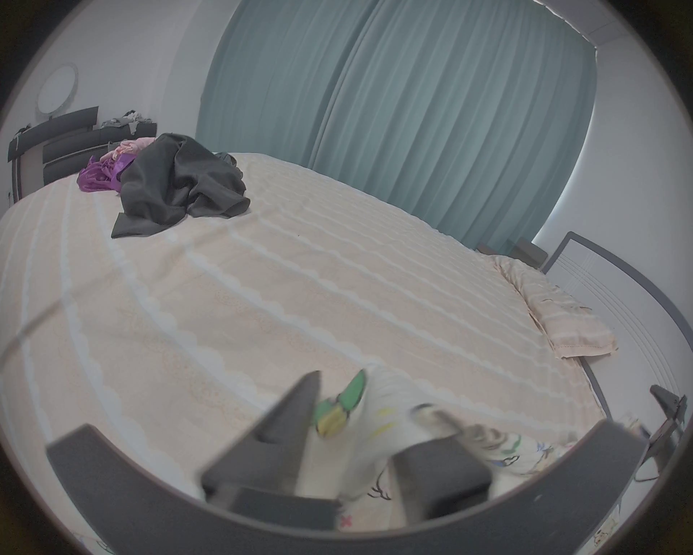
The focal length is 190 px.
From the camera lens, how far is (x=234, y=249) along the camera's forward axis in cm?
22.4

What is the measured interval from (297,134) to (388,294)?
1.511 meters

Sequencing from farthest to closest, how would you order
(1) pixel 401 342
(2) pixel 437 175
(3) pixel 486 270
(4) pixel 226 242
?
(2) pixel 437 175 → (3) pixel 486 270 → (4) pixel 226 242 → (1) pixel 401 342

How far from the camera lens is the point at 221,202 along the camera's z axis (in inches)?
10.39

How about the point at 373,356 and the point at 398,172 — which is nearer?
the point at 373,356

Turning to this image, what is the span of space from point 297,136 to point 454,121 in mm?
1107

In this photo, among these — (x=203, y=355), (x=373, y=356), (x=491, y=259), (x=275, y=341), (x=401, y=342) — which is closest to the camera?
(x=203, y=355)

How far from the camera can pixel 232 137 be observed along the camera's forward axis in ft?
4.479

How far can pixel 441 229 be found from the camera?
48.03 inches

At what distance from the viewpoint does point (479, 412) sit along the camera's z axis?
14.8 centimetres

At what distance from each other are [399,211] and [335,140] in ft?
2.469

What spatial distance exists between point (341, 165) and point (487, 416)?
57.24 inches

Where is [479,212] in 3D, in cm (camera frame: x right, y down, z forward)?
(93.8, -45.2, 110.0)

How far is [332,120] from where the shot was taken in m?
1.064

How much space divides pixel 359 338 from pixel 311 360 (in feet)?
0.190

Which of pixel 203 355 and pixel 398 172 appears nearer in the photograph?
pixel 203 355

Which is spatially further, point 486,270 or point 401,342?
point 486,270

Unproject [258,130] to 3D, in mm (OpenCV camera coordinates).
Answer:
(-748, -1268, 1270)

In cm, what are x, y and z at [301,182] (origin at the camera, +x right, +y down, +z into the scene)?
(-17.0, -36.3, 66.2)

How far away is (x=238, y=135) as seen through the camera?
1.341 meters

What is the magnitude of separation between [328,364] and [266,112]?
1.885 meters

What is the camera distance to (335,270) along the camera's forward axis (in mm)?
270

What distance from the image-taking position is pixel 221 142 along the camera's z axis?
1.418 meters
